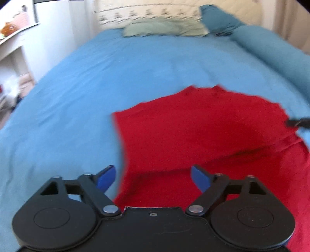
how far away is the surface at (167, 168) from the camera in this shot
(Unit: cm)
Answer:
21.0 cm.
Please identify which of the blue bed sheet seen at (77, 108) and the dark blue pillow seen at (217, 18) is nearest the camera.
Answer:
The blue bed sheet.
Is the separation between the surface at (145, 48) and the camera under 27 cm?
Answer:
No.
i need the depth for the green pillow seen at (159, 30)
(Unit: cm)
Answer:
86.8 cm.
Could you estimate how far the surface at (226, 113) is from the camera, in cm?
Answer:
29.5 cm.
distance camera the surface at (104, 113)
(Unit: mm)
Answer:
306 mm.
